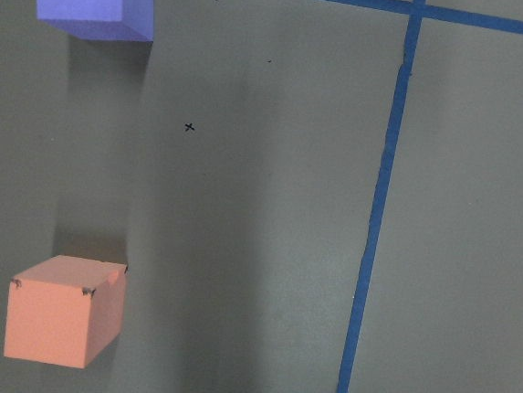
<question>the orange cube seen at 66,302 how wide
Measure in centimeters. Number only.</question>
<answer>8.5</answer>
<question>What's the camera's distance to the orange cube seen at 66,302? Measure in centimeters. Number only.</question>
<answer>29.7</answer>
